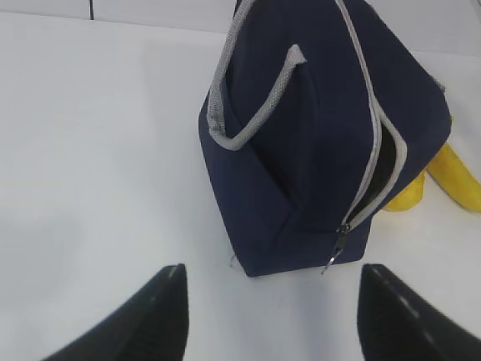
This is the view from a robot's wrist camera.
> State the up/down offset of the navy lunch bag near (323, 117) from the gripper's pointing line in the gripper's own frame. Report lengths in cm. Use a full sentence.
To bring the jaws onto the navy lunch bag vertically in the wrist view, the gripper should travel 1.7 cm up.
> left or right to line up w/ the navy lunch bag? Use a full sentence.
To line up with the navy lunch bag, the gripper must shift right.
> Given the gripper's current pointing direction, how far ahead of the fingertips is the navy lunch bag, in cm? Use a full sentence.
Projected onto the approach axis, the distance from the fingertips to the navy lunch bag comes to 17.7 cm.
